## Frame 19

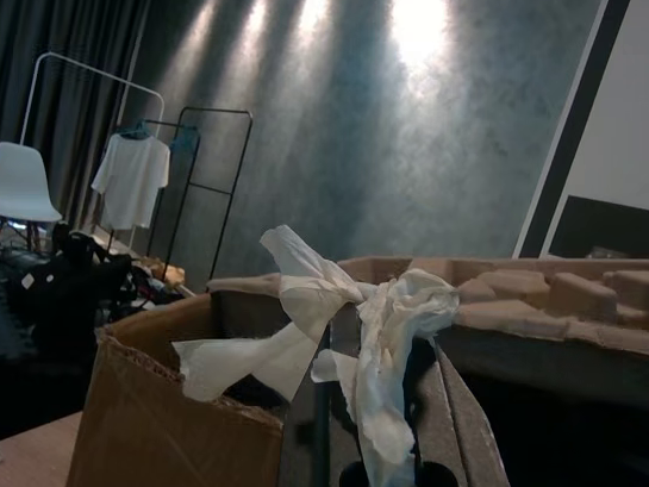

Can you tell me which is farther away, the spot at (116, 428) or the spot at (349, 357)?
The spot at (116, 428) lies farther out.

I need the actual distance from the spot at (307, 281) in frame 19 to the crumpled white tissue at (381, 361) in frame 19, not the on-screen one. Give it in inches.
Best guess: 1.6 inches.

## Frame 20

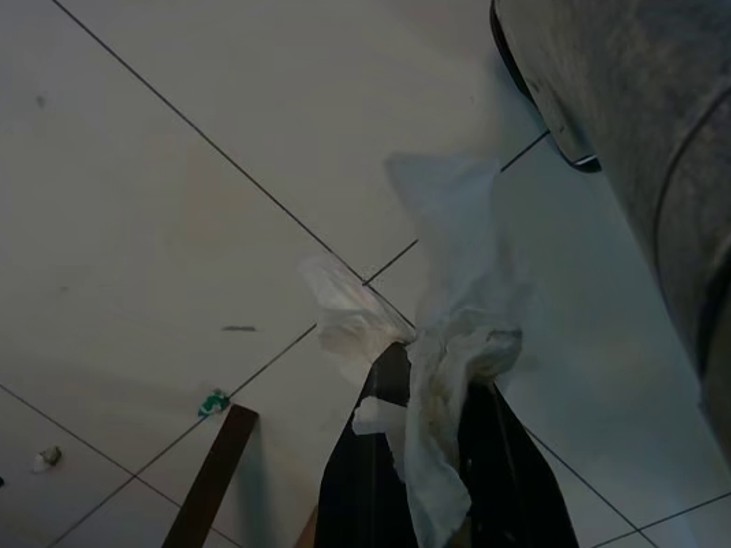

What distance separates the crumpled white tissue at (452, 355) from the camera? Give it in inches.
Maybe 3.2 inches.

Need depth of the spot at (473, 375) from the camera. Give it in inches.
3.1 inches, roughly.

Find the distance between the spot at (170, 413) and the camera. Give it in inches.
About 32.1 inches from the camera.

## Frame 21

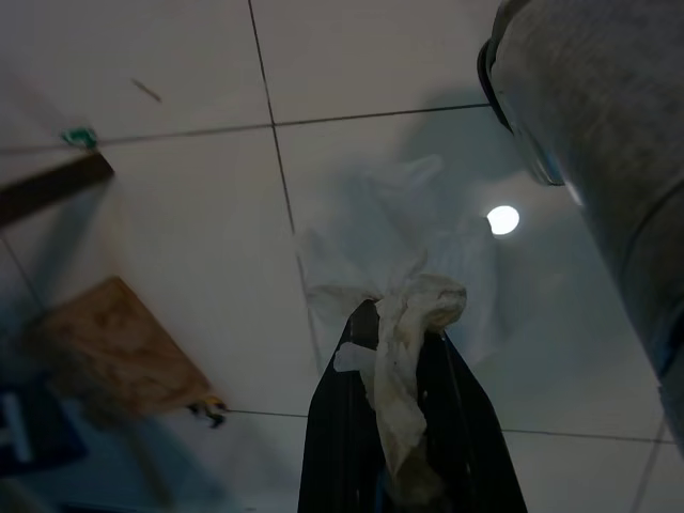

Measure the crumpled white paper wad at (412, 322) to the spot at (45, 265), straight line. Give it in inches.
That's roughly 38.7 inches.

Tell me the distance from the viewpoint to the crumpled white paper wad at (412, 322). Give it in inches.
3.1 inches.

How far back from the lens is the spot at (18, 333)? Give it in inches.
Close to 36.1 inches.

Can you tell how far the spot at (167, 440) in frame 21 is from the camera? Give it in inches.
I'd estimate 38.3 inches.

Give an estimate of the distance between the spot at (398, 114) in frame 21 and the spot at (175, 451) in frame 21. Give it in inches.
Approximately 34.8 inches.

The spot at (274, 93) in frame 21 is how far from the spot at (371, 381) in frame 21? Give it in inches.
Looks like 23.4 inches.

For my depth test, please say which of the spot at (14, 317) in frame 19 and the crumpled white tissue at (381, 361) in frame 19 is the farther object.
The spot at (14, 317) in frame 19 is the farther one.

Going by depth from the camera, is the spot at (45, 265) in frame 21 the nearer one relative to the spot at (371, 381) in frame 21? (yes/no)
No.

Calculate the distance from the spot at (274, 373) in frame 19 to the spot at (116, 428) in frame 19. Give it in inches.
~6.3 inches

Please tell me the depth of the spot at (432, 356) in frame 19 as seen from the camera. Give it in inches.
The depth is 3.1 inches.

